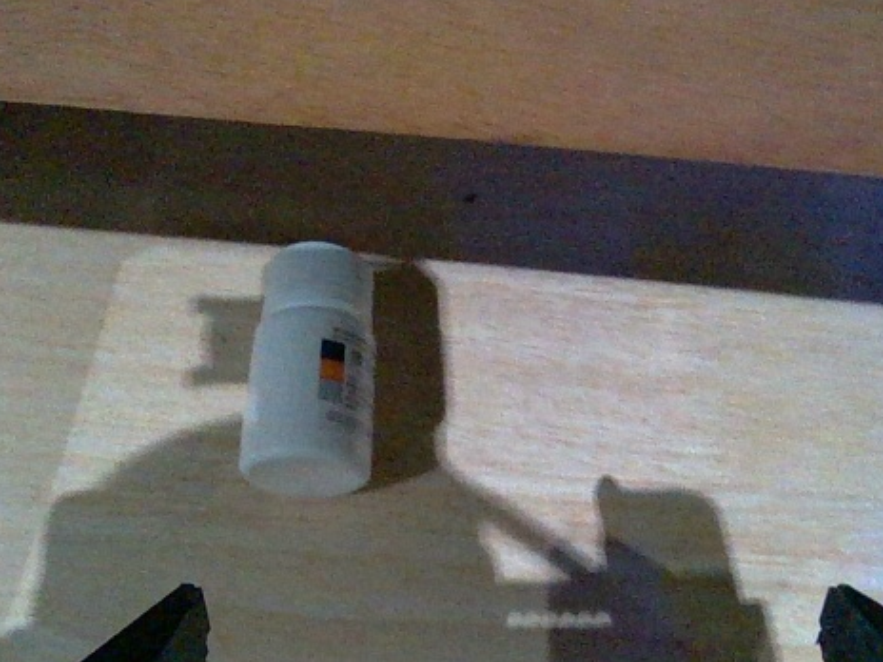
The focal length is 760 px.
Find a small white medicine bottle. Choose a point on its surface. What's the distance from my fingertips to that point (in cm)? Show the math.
Where the fingertips would meet: at (507, 616), depth ≈ 10.0 cm
Small white medicine bottle: at (305, 442), depth ≈ 15.7 cm
Forward = object depth - fingertip depth = 15.7 - 10.0 = 5.7 cm
Right of the fingertips ≈ -3.7 cm
Down from the fingertips ≈ -2.3 cm
Total distance = √(forward² + right² + down²) = √(5.7² + (-3.7)² + (-2.3)²) = 7.2 cm
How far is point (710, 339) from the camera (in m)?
0.199
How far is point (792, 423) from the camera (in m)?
0.189
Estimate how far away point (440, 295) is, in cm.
20.4
